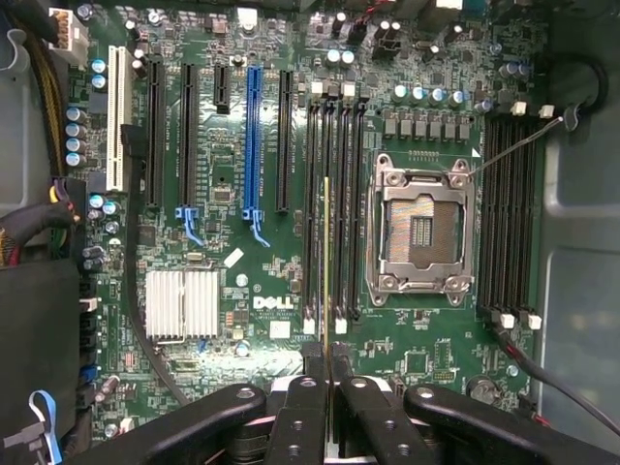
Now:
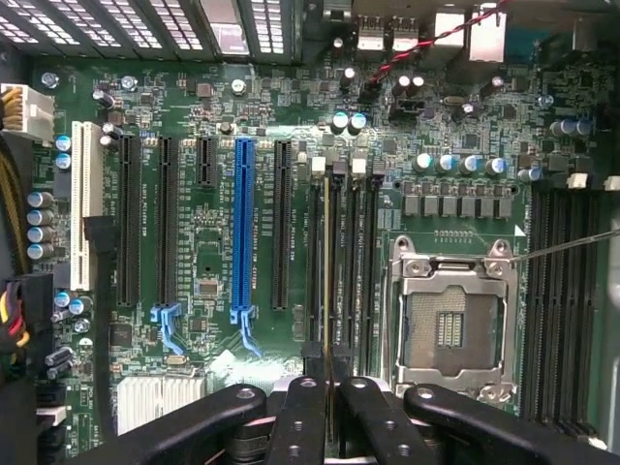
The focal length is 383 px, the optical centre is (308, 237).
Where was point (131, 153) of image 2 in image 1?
[158, 76]
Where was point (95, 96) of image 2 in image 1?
[128, 26]
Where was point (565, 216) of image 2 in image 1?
[510, 141]
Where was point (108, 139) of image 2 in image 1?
[139, 63]
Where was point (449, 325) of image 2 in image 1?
[420, 228]
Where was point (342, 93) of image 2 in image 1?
[334, 35]
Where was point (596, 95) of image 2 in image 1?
[533, 46]
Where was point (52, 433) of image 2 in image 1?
[87, 318]
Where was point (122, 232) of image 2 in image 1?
[150, 143]
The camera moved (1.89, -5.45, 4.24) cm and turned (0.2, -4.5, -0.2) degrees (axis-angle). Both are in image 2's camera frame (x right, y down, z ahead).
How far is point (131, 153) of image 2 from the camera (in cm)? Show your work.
Match in image 1: (158, 76)
Lens distortion: small
Corrected for the turn = (158, 76) rotated by (-0.2, 4.5, 0.2) degrees = (192, 81)
Shift in y = 81 − 153 = -72 px
Pixels from centre = 81 − 237 = -156 px
Depth = (focal length × move down − pixels from centre × move ahead) ÷ shift = (383 × (-5.45) − (-156) × 4.24) ÷ (-72) = (-2087.35 − (-661.44)) ÷ (-72) = -1425.91 ÷ (-72) = 19.8 cm
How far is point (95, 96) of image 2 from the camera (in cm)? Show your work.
Match in image 1: (128, 26)
Lens distortion: small
Corrected for the turn = (128, 26) rotated by (-0.2, 4.5, 0.2) degrees = (164, 34)
Shift in x = 164 − 95 = 69 px
Pixels from centre = 164 − 308 = -144 px
Depth = (focal length × move right − pixels from centre × move ahead) ÷ shift = (383 × 1.89 − (-144) × 4.24) ÷ 69 = (723.87 − (-610.56)) ÷ 69 = 1334.43 ÷ 69 = 19.3 cm
